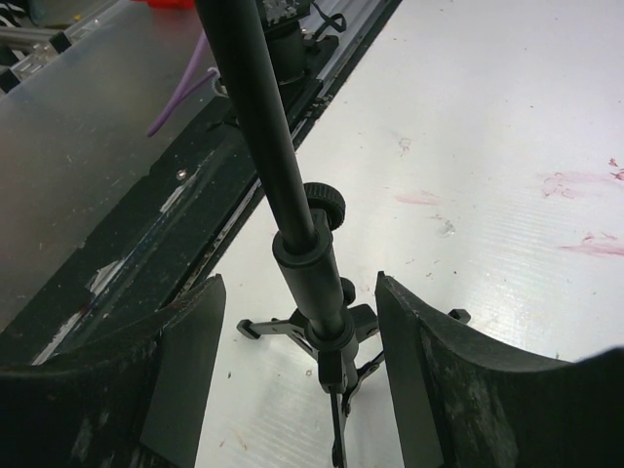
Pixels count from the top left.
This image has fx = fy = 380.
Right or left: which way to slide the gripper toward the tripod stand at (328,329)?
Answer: right
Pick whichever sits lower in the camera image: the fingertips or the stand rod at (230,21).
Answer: the fingertips
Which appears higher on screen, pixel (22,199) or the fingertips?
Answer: pixel (22,199)
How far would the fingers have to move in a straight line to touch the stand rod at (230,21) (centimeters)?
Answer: 10.0
